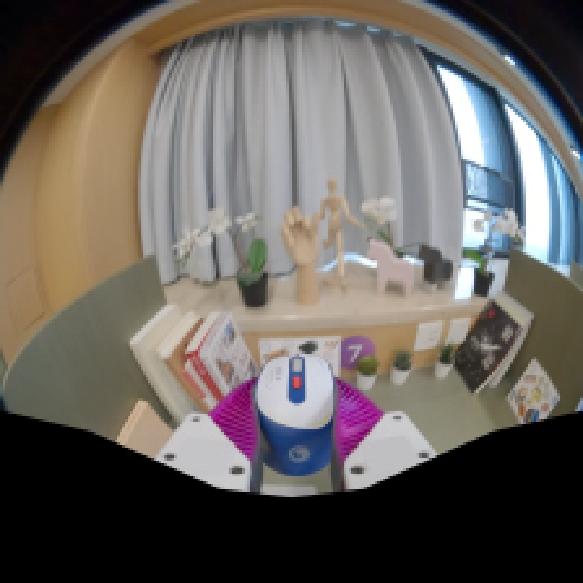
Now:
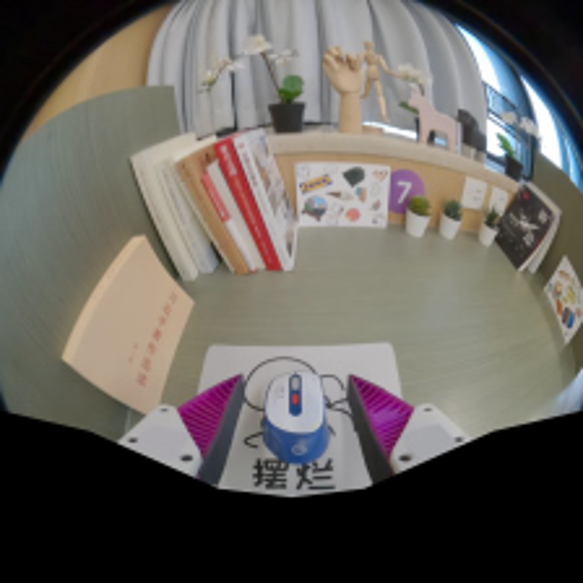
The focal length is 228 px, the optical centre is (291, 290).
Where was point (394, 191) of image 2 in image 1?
[345, 355]
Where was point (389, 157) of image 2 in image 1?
[338, 329]
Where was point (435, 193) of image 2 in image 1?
[387, 346]
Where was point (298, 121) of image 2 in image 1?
[262, 292]
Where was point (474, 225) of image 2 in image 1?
[431, 360]
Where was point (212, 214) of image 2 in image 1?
[193, 393]
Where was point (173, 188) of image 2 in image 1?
[163, 370]
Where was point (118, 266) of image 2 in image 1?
[133, 424]
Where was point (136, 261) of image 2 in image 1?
[144, 420]
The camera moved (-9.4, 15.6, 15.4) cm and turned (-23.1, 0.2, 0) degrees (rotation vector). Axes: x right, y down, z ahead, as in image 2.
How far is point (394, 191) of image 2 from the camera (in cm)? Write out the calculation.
Match in image 1: (345, 355)
Lens distortion: too large to triangulate
Depth ≈ 44.8 cm
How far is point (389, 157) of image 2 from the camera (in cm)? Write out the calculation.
Match in image 1: (338, 329)
Lens distortion: too large to triangulate
Depth ≈ 39.6 cm
